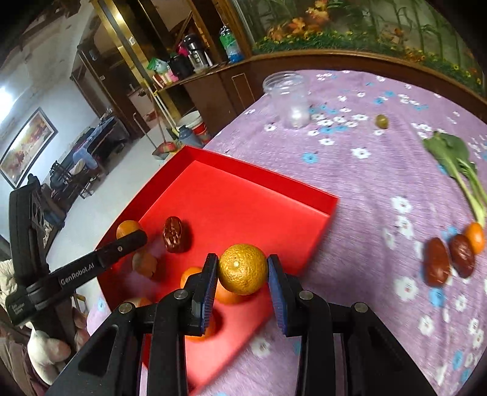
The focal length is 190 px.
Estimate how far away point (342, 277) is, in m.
0.141
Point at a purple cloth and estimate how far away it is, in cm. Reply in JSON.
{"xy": [365, 182], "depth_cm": 18.4}
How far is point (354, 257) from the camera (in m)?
0.146
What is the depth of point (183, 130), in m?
1.506
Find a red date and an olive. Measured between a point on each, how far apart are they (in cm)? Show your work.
Red date: pixel (174, 233), depth ≈ 19.4 cm
Olive: pixel (381, 121), depth ≈ 21.2 cm
Gap in the image plane ≈ 34.5 cm
Depth gap = 21.2 - 19.4 = 1.8 cm
Straight-line distance = √(gap in the image plane² + depth gap²) = √(34.5² + 1.8²) = 34.5 cm
